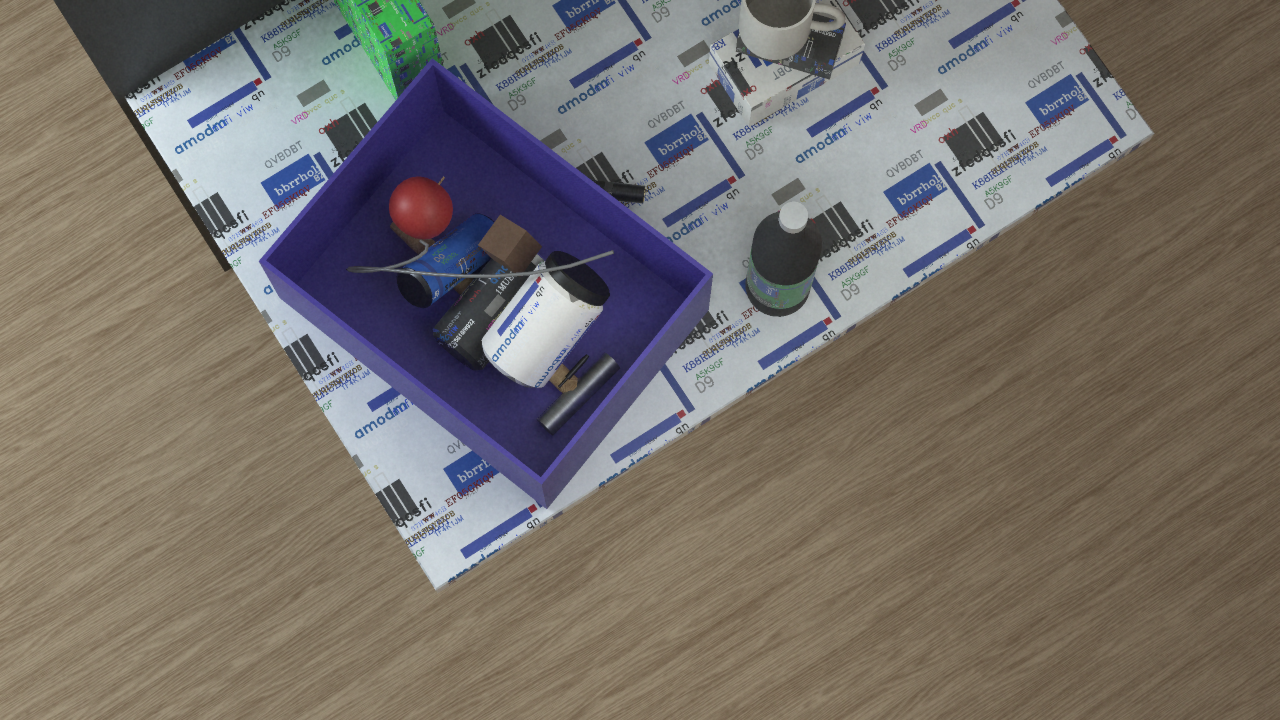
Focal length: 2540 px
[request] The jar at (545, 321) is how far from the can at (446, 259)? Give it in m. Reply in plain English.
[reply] A string stretched from the can at (446, 259) to the jar at (545, 321) would measure 0.16 meters.
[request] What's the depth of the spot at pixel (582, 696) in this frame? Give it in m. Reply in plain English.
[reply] Looking through the camera, the spot at pixel (582, 696) is about 3.67 meters away.
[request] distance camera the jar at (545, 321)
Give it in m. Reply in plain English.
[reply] In this image, the depth of the jar at (545, 321) is roughly 2.79 meters.
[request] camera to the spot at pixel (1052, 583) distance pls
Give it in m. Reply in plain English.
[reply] The camera is separated from the spot at pixel (1052, 583) by 3.71 meters.
